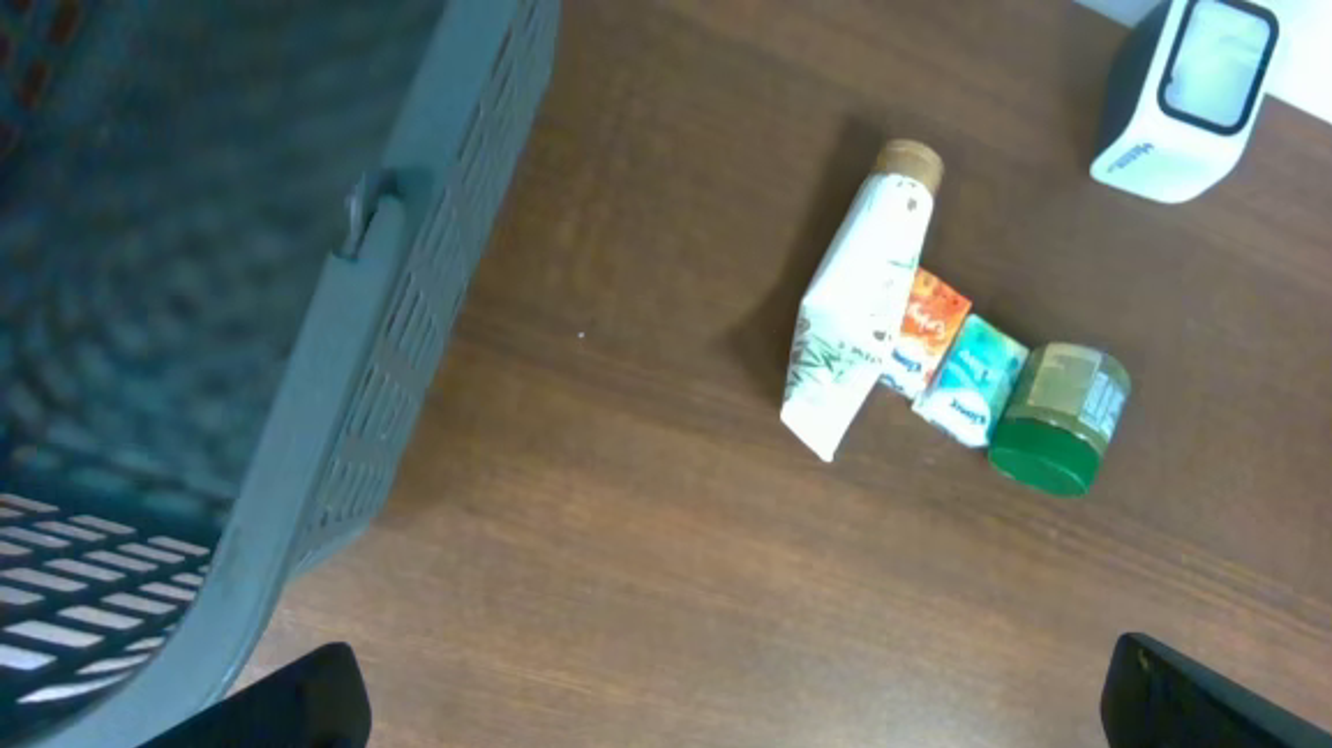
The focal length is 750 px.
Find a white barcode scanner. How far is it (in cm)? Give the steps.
Pixel: (1192, 61)
Endpoints: (1109, 78), (1256, 115)
Apparent span = √((1256 - 1109)² + (115 - 78)²) = 152 px
Actual span ≈ 10.5 cm
Distance = focal length × actual span / apparent span = 750 × 10.5 / 152 = 51.8 cm
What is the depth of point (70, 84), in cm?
39.7
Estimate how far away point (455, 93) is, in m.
0.207
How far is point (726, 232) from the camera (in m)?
0.499
